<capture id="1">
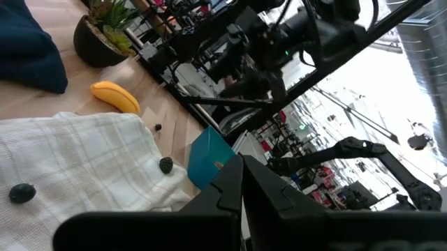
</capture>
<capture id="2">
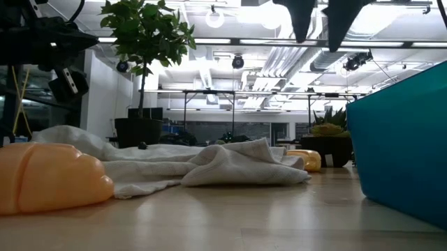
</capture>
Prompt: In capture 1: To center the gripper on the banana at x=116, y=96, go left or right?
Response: left

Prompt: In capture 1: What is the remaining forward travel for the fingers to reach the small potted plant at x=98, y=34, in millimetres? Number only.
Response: 355

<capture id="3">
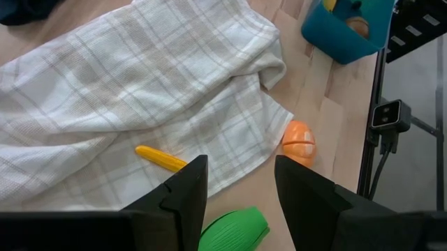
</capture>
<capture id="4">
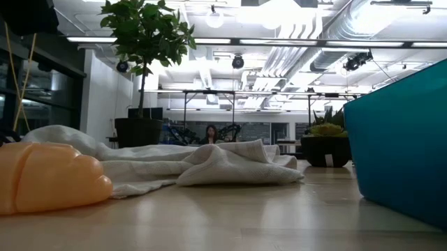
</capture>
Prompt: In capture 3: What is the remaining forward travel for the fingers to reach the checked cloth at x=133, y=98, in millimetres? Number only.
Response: 155

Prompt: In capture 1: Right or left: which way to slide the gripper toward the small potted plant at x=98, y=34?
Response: left

